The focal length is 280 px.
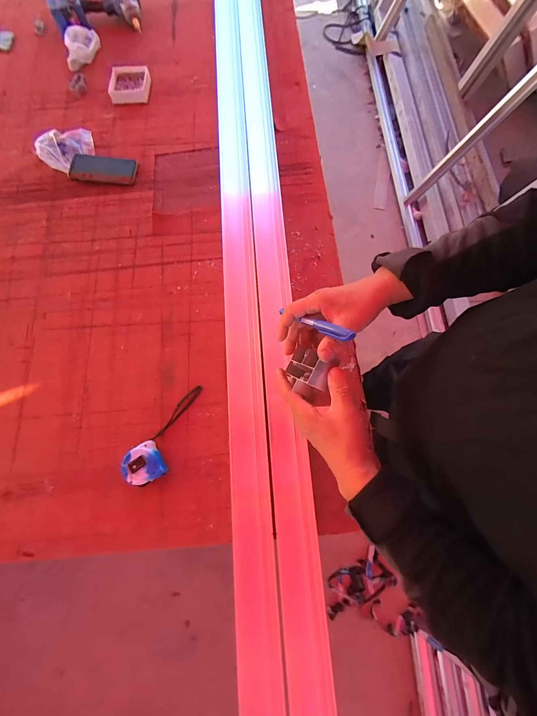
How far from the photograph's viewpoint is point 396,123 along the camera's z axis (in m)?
1.670

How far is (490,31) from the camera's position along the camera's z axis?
1.616 metres

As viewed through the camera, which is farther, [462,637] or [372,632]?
[372,632]

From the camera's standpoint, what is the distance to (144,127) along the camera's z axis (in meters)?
0.769

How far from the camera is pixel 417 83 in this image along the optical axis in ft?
5.715

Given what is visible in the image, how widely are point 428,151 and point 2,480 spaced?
2273 millimetres

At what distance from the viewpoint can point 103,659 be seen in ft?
3.447

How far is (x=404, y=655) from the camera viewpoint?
1.005 m

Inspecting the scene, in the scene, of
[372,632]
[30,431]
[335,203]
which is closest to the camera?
[30,431]

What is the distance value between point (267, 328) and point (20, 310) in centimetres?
57.1

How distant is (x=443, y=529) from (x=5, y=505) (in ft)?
2.398

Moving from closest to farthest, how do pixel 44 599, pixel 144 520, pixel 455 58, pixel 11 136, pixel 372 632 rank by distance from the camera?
pixel 144 520 < pixel 11 136 < pixel 372 632 < pixel 44 599 < pixel 455 58

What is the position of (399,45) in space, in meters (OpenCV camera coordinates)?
(0.817, -1.948, 1.774)

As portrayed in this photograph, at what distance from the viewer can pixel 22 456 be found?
0.565 m

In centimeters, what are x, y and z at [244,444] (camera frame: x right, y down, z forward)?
(-4.7, 17.0, 55.5)

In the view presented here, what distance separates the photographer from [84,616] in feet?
3.597

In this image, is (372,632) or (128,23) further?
(372,632)

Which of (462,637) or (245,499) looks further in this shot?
(245,499)

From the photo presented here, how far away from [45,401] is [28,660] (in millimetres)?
1243

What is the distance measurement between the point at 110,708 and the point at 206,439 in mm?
1229

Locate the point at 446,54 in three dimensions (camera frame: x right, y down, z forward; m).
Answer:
(1.154, -1.969, 1.848)

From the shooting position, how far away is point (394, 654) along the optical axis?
3.281ft

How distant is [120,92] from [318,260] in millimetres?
744
